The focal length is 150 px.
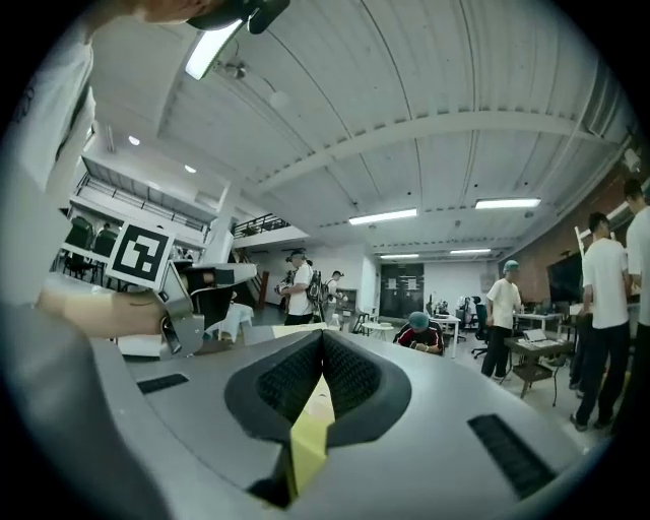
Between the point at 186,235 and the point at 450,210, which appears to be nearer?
the point at 450,210

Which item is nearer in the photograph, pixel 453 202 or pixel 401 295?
pixel 453 202

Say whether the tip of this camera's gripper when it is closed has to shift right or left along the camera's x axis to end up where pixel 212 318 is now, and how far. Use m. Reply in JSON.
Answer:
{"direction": "left", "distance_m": 0.165}

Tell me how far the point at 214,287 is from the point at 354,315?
4271 millimetres

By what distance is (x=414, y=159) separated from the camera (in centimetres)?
171.5

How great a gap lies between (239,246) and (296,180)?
16.410ft

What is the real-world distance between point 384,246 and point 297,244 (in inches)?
122.60

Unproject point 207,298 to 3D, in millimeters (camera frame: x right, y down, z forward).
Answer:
(-165, 58, 181)

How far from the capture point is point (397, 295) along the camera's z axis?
17.042 ft

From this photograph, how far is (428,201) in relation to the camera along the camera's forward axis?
8.136 ft

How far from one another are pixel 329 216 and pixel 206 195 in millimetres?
5939

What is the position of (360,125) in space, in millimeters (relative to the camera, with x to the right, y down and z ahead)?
(397, -1504, 1416)

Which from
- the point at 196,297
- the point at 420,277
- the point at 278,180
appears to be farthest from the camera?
the point at 420,277

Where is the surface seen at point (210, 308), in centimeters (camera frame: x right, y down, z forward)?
(-16.8, 7.5, 18.9)

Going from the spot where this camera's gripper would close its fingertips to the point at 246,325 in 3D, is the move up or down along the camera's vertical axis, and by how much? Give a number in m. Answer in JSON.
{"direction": "down", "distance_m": 1.045}

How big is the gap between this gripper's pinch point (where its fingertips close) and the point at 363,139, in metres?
2.051

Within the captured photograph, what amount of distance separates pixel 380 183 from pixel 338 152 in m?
0.953

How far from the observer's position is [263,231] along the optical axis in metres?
6.175

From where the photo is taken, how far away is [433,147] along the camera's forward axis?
1.456m

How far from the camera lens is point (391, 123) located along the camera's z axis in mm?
1309

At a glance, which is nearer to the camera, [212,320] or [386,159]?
[212,320]

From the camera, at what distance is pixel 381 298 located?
540.5 cm

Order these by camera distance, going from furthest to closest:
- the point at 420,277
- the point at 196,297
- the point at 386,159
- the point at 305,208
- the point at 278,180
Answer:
the point at 420,277 → the point at 305,208 → the point at 278,180 → the point at 386,159 → the point at 196,297

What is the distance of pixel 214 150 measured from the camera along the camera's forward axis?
1.805 meters

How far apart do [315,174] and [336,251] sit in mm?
3073

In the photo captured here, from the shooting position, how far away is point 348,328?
3970 mm

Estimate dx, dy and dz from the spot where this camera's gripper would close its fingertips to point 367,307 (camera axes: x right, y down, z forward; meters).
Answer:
(1.312, 1.519, 4.466)
